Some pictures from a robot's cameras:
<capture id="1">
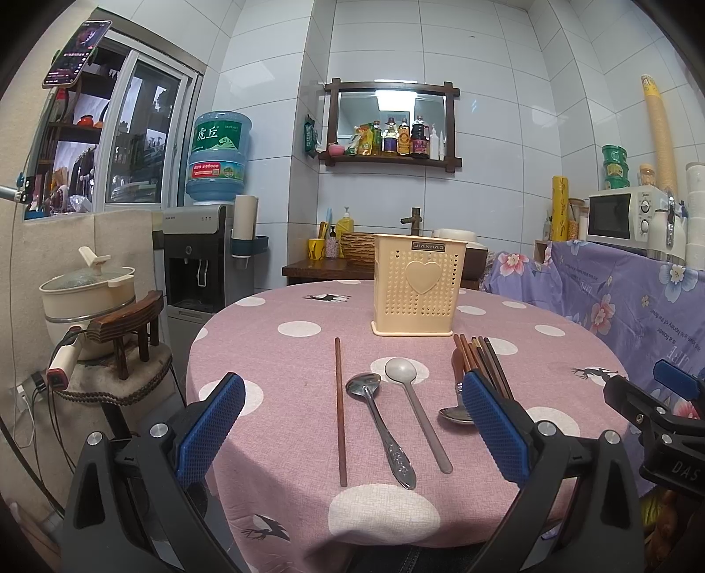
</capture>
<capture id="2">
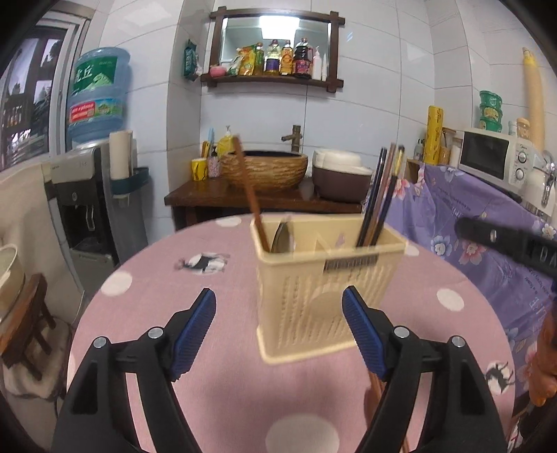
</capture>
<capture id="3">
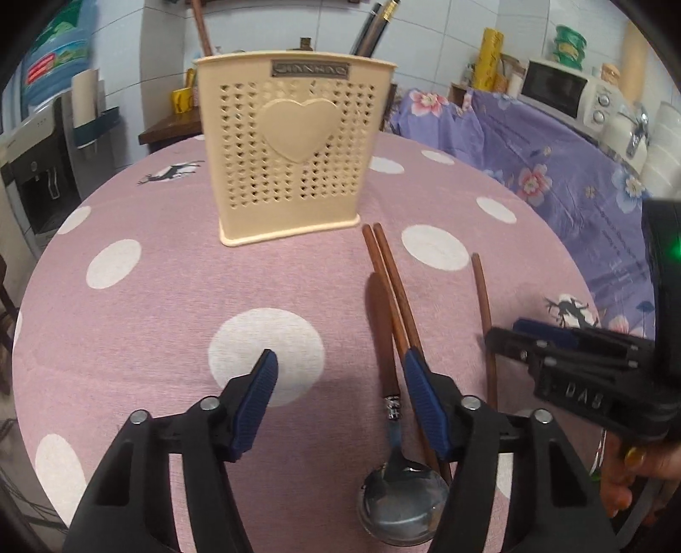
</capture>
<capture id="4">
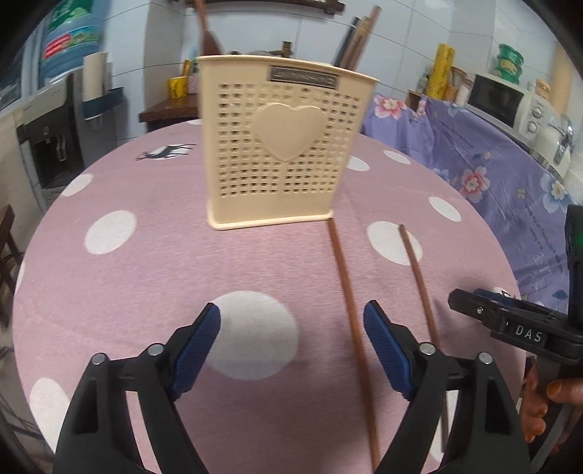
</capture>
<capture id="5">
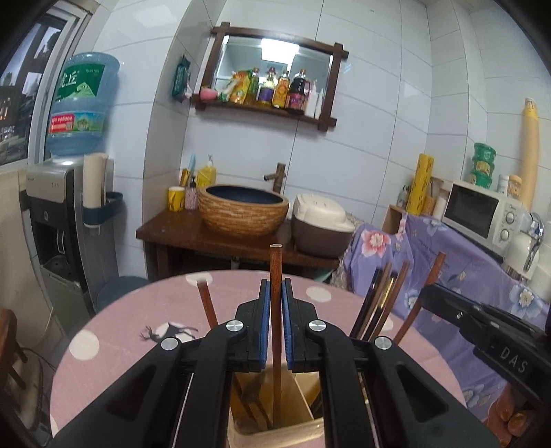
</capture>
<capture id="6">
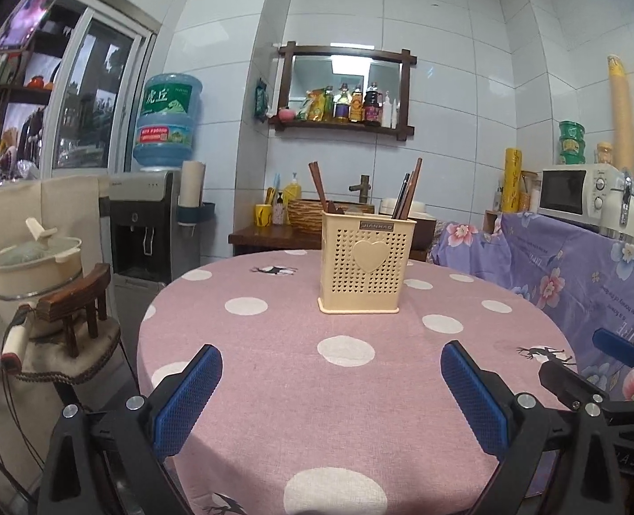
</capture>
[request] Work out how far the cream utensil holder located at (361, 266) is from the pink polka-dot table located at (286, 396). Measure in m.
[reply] 0.230 m
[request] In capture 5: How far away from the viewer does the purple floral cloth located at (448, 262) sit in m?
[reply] 0.688 m
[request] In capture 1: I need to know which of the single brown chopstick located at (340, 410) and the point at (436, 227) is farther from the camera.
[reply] the point at (436, 227)
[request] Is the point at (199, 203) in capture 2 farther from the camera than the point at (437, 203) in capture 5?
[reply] nope
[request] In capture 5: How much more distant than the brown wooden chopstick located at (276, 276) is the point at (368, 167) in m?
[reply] 1.012 m
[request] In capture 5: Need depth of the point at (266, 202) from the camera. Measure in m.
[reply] 1.006 m
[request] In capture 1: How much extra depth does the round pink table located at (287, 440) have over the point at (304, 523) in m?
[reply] 0.067 m
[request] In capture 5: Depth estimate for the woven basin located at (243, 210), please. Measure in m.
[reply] 0.717 m
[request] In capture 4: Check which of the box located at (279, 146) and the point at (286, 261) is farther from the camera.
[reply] the point at (286, 261)
